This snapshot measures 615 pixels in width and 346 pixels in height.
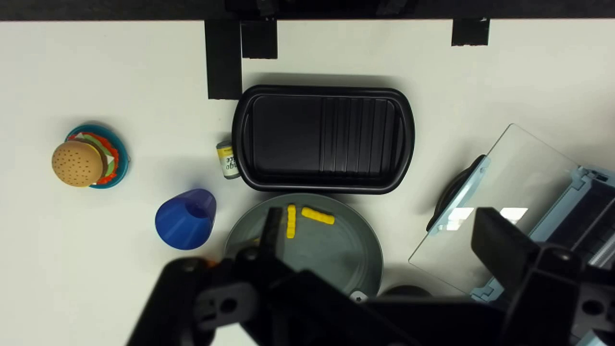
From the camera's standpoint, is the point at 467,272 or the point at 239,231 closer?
the point at 239,231

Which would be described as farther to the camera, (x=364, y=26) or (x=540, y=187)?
(x=540, y=187)

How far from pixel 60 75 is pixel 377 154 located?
1.577 feet

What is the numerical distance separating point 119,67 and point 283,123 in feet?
0.814

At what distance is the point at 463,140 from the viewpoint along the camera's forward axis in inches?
20.77

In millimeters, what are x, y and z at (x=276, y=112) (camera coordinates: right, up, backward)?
(-48, 91, -522)

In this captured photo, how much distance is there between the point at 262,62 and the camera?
503 millimetres

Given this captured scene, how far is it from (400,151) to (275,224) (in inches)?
16.23

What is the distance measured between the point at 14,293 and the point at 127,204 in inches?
11.13

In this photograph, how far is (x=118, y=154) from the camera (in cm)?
53.4

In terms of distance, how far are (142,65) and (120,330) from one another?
475 millimetres

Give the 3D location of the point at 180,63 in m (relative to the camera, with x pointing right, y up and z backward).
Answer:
(-0.184, 0.159, -0.507)

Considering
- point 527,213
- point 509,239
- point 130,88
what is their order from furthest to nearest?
point 527,213 → point 130,88 → point 509,239

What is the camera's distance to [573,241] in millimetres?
493

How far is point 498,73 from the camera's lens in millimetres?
498

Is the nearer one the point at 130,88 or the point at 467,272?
the point at 130,88

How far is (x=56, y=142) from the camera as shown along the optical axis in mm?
544

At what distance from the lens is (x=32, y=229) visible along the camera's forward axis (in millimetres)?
587

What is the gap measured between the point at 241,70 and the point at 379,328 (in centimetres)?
48.2

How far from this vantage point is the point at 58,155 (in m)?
0.482

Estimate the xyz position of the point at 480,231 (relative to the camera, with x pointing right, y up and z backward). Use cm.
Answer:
(7.4, -2.5, -15.3)

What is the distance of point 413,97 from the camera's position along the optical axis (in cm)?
51.1

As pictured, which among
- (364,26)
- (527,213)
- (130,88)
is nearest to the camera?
(364,26)
